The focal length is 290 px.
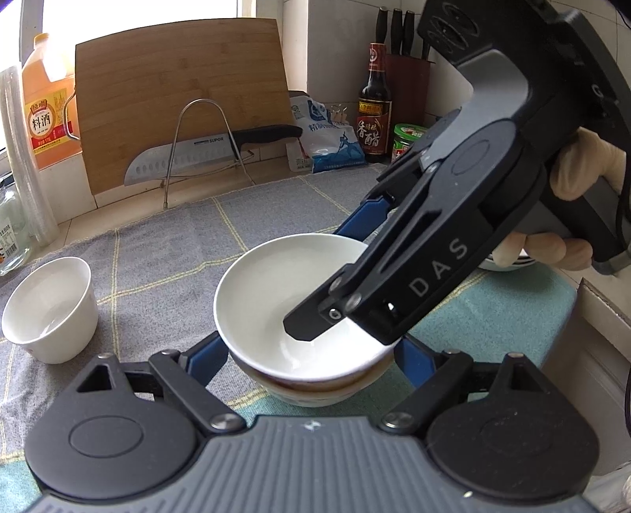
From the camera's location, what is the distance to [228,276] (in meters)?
0.174

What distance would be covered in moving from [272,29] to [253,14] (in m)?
0.124

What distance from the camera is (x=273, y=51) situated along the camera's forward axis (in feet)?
1.350

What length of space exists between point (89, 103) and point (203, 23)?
0.219 meters

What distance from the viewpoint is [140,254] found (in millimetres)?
307

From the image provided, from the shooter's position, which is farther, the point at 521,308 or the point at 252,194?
the point at 252,194

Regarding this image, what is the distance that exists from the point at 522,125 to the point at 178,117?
0.433 m

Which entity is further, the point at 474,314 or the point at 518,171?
the point at 474,314

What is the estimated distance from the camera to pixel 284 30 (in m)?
0.481

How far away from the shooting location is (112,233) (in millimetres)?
330

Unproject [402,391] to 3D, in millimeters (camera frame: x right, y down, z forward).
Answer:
(64, 90, 190)

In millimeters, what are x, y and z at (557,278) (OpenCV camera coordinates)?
(320, 17, 285)

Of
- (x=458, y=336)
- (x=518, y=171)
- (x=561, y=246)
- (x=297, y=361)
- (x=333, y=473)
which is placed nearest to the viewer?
(x=333, y=473)

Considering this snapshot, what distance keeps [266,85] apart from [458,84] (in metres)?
0.382

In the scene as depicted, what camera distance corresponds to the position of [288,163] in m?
0.532

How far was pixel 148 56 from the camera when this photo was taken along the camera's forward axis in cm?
30.4

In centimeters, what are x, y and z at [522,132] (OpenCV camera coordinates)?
(6.8, -4.2, 6.9)

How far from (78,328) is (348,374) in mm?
205

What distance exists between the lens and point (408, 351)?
123mm

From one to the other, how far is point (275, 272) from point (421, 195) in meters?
0.119

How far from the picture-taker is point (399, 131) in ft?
1.568

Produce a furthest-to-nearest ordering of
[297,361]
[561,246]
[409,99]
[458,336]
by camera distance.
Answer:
[409,99], [458,336], [297,361], [561,246]

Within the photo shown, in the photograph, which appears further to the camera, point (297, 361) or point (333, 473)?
point (297, 361)
